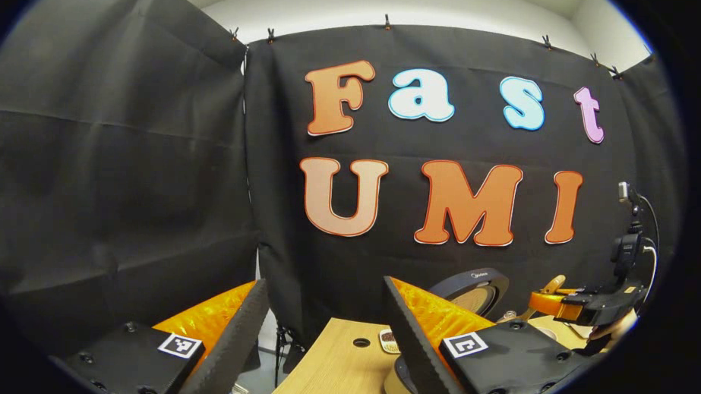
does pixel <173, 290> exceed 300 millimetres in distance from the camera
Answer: Yes
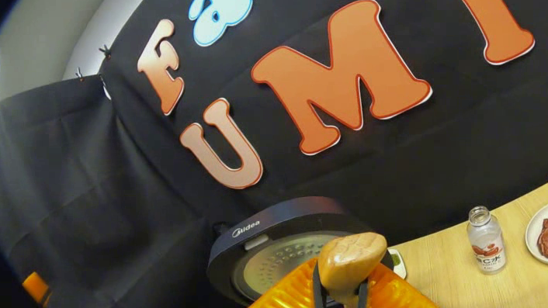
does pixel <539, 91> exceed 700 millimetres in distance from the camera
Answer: No
